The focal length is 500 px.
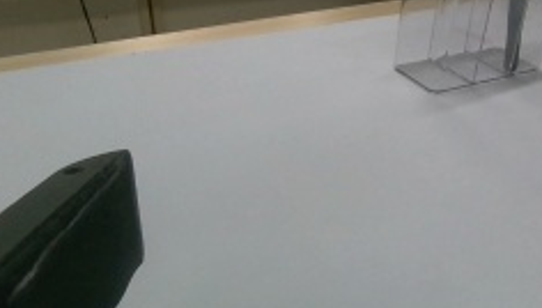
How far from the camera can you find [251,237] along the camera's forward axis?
25.7 centimetres

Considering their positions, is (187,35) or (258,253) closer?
(258,253)

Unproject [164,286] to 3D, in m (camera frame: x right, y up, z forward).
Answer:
(-0.047, -0.059, 0.232)

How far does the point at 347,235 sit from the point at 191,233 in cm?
7.9

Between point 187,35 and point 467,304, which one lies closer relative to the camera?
point 467,304

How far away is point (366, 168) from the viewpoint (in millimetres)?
304

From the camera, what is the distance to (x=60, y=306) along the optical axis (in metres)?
0.070

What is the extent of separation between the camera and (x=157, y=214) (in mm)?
273

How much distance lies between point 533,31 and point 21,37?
1.361 metres

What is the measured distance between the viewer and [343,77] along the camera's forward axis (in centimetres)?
41.5

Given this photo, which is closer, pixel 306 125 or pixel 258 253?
pixel 258 253

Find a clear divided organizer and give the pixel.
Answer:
(476,17)

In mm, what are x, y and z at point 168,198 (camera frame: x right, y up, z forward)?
(-55, -24, 284)

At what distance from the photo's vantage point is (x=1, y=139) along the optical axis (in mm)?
337

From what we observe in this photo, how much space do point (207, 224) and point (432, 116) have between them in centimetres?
18.9

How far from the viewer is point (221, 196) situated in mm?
284

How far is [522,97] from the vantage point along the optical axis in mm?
382

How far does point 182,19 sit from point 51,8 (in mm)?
375
